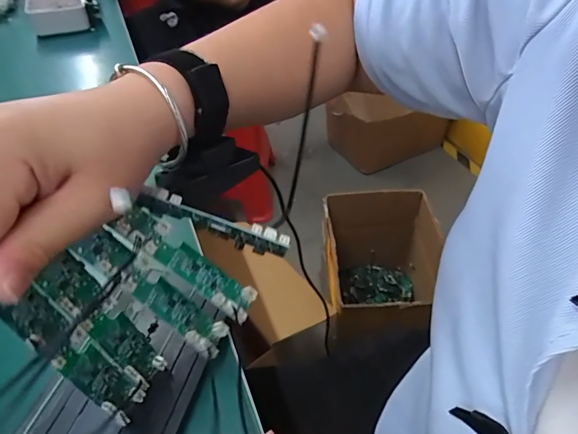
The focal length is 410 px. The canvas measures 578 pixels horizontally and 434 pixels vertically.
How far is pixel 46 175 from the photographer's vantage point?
0.606 feet

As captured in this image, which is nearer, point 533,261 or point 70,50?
point 533,261

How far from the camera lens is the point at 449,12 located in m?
0.261

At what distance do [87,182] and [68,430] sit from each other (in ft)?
0.552

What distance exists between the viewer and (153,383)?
0.275 metres

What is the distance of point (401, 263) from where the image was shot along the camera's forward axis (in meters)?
1.151

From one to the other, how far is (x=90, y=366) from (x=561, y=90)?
0.292m

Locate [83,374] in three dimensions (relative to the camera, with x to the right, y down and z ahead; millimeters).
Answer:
(-116, 89, 230)

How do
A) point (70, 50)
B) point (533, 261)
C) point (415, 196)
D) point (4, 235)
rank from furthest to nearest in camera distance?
1. point (415, 196)
2. point (70, 50)
3. point (533, 261)
4. point (4, 235)

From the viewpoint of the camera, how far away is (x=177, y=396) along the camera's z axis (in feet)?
0.886

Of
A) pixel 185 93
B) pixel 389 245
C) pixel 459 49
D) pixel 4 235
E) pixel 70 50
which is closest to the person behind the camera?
pixel 4 235

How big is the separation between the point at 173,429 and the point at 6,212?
0.165 metres

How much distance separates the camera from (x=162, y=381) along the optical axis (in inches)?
10.88

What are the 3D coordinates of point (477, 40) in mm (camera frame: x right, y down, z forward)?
(117, -110, 255)

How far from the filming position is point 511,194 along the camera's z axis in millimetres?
230

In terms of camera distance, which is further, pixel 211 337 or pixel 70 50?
pixel 70 50

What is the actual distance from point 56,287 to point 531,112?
0.882 ft

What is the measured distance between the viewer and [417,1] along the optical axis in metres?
0.277

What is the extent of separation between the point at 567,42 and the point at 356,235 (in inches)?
35.06

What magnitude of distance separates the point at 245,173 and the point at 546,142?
7.26 inches

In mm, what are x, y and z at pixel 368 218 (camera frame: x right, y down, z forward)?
(201, 4, 1037)

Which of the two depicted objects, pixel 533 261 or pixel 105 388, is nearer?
pixel 533 261

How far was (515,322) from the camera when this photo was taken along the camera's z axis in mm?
210
